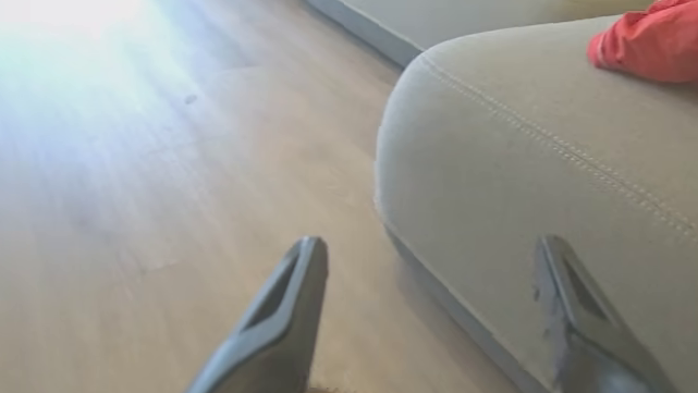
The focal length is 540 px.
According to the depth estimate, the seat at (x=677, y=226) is 36cm from the camera.
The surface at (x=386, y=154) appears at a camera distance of 67cm.
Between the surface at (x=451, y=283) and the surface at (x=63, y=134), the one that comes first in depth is the surface at (x=451, y=283).
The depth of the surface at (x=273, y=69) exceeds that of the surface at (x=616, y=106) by 89cm.
